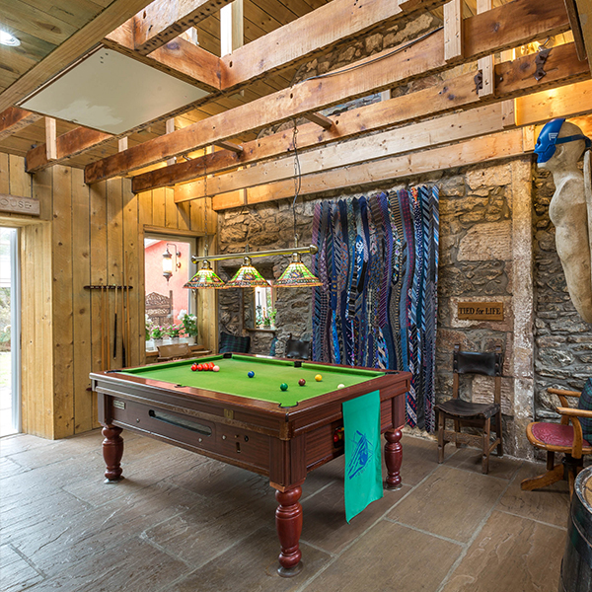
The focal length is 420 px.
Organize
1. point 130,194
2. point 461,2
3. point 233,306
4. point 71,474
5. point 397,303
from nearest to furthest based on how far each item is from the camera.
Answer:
point 461,2 < point 71,474 < point 397,303 < point 130,194 < point 233,306

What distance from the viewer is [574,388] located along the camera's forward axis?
328cm

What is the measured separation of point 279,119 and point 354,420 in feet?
6.41

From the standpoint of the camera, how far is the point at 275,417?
205cm

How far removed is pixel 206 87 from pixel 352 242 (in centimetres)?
241

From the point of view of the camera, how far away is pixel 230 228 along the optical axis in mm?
5656

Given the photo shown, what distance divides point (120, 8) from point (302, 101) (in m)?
1.32

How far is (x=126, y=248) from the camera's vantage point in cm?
475

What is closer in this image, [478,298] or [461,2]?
[461,2]

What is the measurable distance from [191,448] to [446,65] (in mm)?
2533

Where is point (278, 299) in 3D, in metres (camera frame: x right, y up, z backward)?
(-0.21, -0.04, -5.14)

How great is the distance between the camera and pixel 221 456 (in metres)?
2.39

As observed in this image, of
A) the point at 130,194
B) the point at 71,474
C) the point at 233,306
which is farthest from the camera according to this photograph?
the point at 233,306

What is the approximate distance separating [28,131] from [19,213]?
2.68ft

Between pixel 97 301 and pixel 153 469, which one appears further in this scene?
pixel 97 301

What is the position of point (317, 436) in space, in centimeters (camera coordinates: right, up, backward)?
(12, -76, -228)

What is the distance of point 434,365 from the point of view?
3.89 meters

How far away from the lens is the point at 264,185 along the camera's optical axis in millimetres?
5105

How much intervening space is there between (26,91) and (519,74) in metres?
2.66

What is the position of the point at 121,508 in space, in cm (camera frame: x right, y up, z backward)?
(-114, -140, -276)

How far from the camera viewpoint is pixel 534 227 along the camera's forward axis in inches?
135

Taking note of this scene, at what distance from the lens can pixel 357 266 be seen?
4.35 metres
